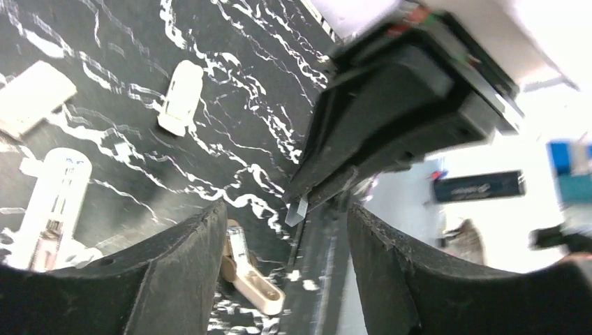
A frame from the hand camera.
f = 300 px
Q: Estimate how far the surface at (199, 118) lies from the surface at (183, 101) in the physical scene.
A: Approximately 1.1 inches
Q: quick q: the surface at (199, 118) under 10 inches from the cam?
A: No
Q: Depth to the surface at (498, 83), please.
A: Approximately 5.2 inches
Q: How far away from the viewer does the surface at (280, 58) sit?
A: Approximately 18.2 inches
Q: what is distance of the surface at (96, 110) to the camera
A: Approximately 10.6 inches
